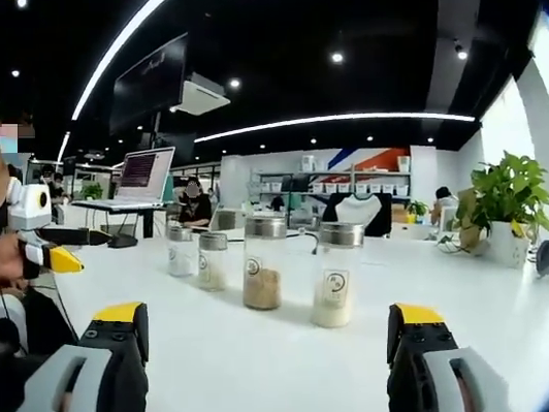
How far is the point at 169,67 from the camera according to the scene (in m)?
0.658

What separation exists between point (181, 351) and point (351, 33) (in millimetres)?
2982

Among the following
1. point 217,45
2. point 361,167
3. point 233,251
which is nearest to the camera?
point 233,251

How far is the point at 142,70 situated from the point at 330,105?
12.427 feet

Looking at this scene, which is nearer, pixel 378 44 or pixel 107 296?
pixel 107 296

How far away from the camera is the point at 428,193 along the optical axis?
3.958 m

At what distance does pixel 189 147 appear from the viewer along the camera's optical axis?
195.9 centimetres

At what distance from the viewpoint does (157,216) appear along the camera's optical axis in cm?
218.7

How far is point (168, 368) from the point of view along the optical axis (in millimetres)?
125

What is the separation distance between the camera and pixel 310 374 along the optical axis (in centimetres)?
13.8

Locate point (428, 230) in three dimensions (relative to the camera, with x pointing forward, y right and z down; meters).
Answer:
(2.179, 1.894, 0.294)

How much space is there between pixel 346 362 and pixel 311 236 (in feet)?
2.805

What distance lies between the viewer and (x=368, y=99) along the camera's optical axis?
11.066 feet

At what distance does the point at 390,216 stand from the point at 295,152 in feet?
16.065

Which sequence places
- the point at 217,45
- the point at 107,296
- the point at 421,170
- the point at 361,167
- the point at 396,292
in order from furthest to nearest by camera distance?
1. the point at 361,167
2. the point at 421,170
3. the point at 217,45
4. the point at 396,292
5. the point at 107,296

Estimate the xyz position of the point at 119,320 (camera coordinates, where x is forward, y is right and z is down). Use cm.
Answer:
(7.7, -7.7, 5.7)

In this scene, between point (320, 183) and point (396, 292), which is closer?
point (396, 292)

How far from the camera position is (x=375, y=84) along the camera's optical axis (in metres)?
2.851

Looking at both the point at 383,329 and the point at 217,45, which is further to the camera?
the point at 217,45

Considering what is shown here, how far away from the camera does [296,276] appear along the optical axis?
0.416 m

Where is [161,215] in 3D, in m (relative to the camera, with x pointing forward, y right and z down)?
(2.244, -1.280, 0.102)

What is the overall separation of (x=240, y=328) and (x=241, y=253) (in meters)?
0.382

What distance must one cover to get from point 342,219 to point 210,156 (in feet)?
16.853
